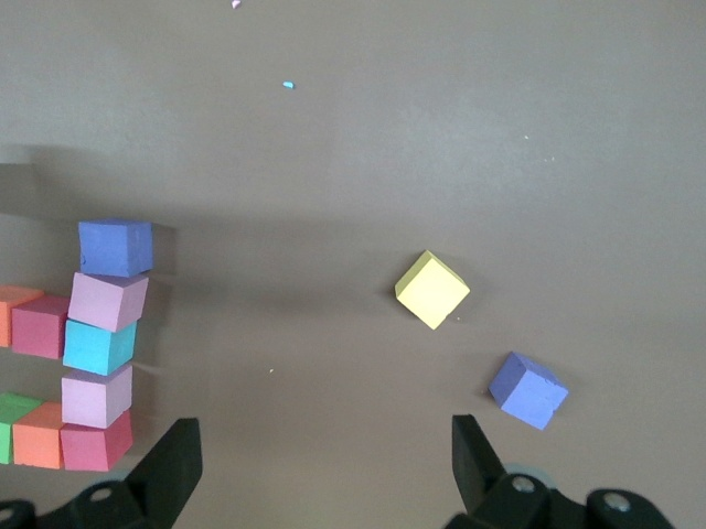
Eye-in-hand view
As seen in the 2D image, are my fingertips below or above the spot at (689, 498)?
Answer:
In the 2D image, the fingertips are above the spot at (689, 498).
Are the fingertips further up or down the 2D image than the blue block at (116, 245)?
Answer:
In the 2D image, the fingertips appear further down.
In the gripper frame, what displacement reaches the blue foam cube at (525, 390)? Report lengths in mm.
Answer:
Move the gripper 215 mm right, 126 mm down and 325 mm forward.
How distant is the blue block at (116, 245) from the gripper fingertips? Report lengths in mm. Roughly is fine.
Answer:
The blue block at (116, 245) is 437 mm away.
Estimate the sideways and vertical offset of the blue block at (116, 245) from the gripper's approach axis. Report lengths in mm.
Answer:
The alignment correction needed for the blue block at (116, 245) in the gripper's own frame is 266 mm left and 45 mm up.
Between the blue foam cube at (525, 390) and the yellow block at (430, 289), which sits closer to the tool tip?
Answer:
The yellow block is the nearer one.
